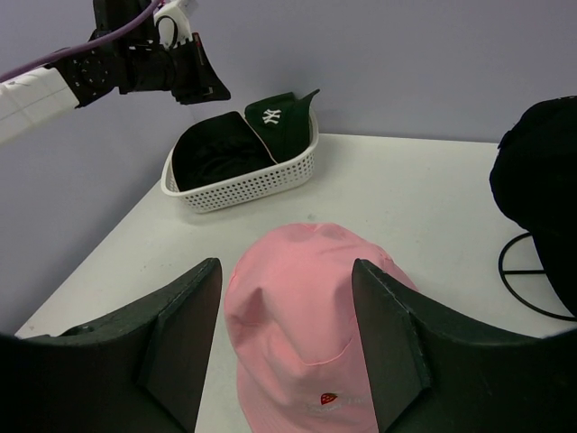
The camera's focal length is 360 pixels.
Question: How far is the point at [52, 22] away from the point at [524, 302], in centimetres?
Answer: I get 97.0 cm.

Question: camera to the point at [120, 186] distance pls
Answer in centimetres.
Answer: Close to 90.4 cm.

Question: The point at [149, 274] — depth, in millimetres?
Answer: Somewhere near 713 mm.

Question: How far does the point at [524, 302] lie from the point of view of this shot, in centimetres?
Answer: It's 45.9 cm away.

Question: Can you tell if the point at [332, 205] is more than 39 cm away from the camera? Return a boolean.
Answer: true

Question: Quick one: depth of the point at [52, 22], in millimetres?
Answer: Roughly 714 mm.

